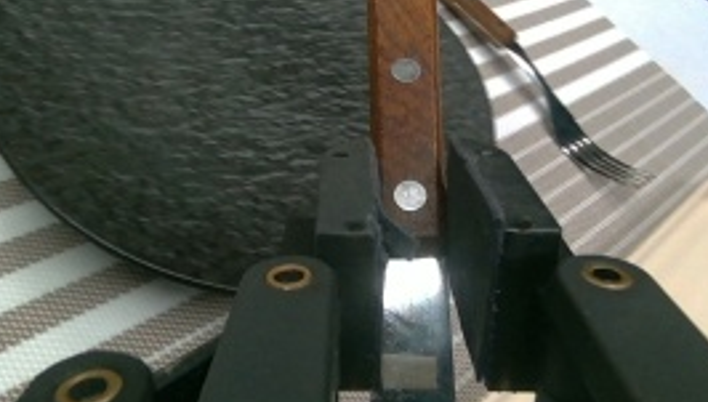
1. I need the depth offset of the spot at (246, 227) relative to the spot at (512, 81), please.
about -12 cm
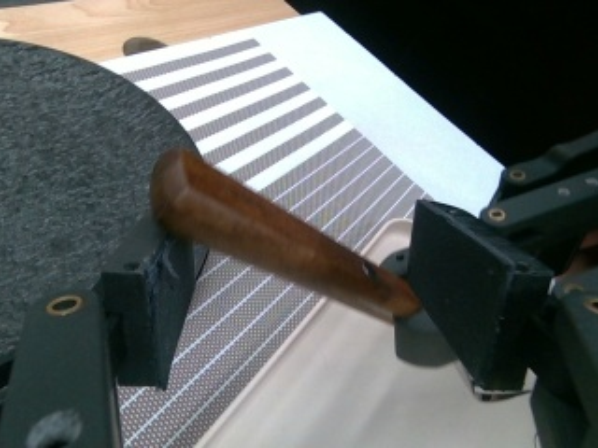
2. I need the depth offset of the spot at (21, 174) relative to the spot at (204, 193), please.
about 12 cm
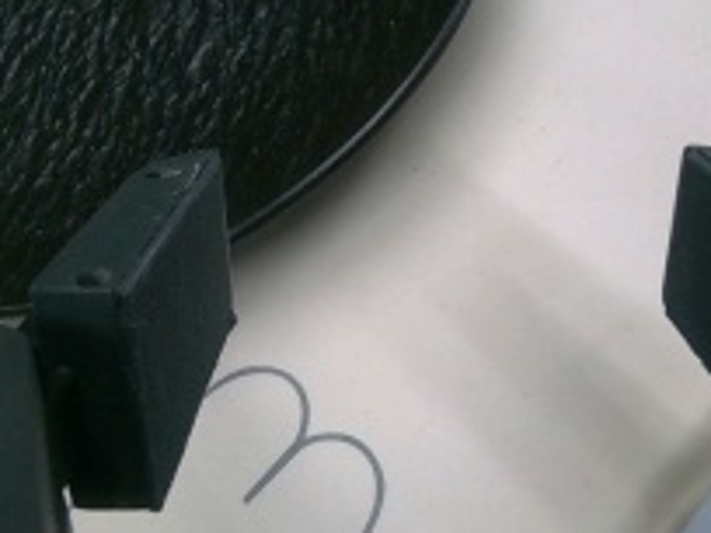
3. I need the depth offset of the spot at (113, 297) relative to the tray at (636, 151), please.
about -9 cm
